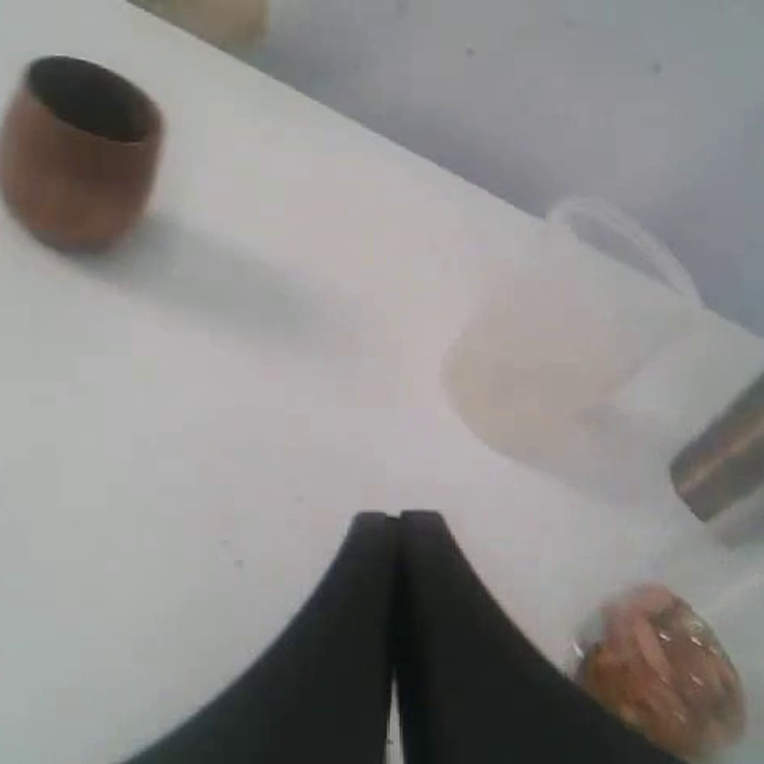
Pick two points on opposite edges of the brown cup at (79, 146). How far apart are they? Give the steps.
True span ≈ 9.2 cm
Edges: (44, 242), (108, 71)
Apparent span = √((108 - 44)² + (242 - 71)²) = 183 px
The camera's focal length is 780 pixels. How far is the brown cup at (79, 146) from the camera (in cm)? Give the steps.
Distance from the camera = focal length × true span / apparent span = 780 × 9.2 / 183 = 39.2 cm
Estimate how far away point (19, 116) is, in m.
0.358
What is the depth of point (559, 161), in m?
0.762
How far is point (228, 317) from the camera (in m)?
0.438
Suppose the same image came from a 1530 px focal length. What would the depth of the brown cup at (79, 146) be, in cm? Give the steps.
Distance from the camera = focal length × true span / apparent span = 1530 × 9.2 / 183 = 76.9 cm
